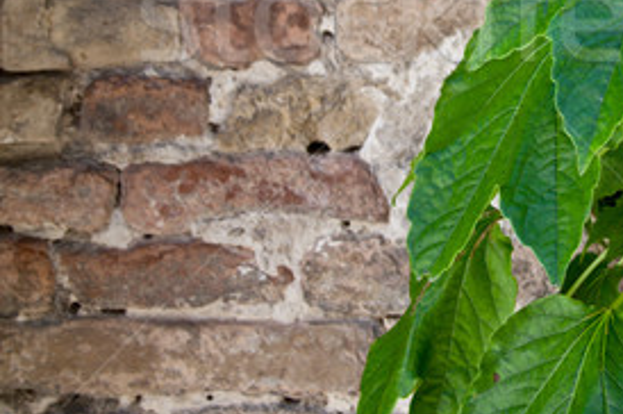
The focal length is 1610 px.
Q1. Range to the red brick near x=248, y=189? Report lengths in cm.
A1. 146.6 cm.

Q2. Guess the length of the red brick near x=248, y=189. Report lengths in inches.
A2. 9.1 in.

